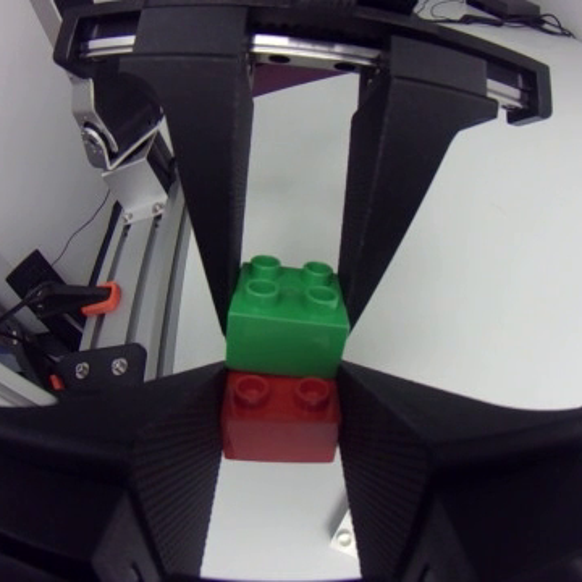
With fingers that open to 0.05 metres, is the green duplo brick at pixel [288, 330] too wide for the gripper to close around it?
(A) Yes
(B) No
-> (B)
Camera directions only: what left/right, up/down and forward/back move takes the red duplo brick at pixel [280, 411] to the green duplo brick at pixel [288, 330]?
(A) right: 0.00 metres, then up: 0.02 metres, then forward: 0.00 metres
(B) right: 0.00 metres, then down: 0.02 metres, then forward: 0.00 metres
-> (A)
